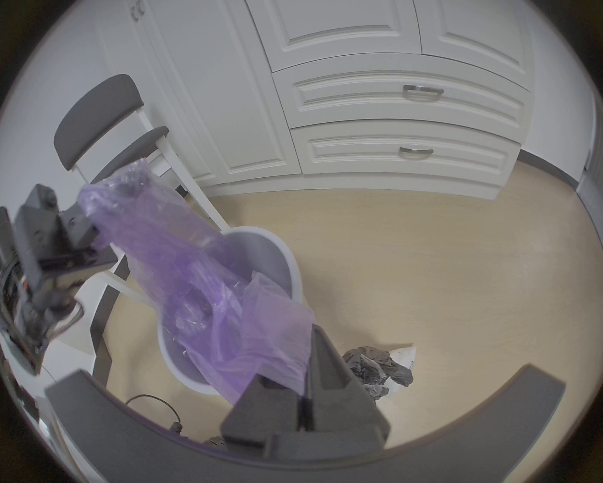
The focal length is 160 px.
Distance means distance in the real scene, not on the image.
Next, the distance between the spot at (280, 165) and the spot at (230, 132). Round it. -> Approximately 0.24 m
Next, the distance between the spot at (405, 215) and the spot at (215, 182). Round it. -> Approximately 0.87 m
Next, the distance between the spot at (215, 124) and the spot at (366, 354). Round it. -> Approximately 0.79 m
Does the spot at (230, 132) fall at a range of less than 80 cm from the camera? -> Yes
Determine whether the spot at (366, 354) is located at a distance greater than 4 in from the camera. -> Yes
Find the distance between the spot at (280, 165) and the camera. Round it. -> Approximately 0.60 m
